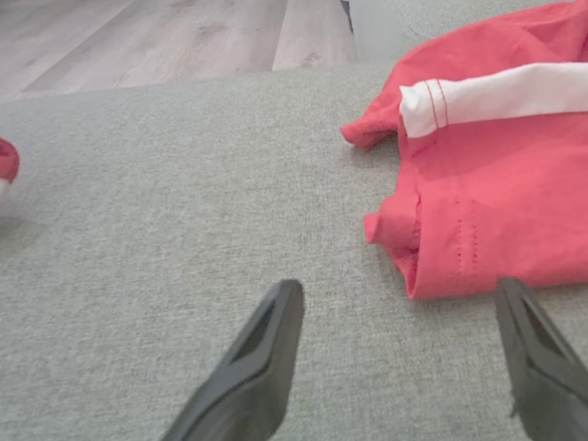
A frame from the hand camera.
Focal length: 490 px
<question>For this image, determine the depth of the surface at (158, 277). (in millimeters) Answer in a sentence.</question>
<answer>The surface at (158, 277) is at a depth of 188 millimeters.</answer>
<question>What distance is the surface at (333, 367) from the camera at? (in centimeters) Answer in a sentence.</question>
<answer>In this image, the depth of the surface at (333, 367) is roughly 14.2 centimeters.</answer>
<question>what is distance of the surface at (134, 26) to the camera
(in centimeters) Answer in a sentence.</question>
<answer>The z-distance from the camera to the surface at (134, 26) is 209.5 centimeters.</answer>
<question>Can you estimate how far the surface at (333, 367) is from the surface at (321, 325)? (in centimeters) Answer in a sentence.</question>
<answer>The direct distance between the surface at (321, 325) and the surface at (333, 367) works out to 1.7 centimeters.</answer>
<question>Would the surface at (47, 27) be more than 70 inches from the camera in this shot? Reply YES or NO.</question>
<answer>YES</answer>
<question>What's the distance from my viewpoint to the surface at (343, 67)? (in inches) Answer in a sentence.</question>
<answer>The depth of the surface at (343, 67) is 14.0 inches.</answer>
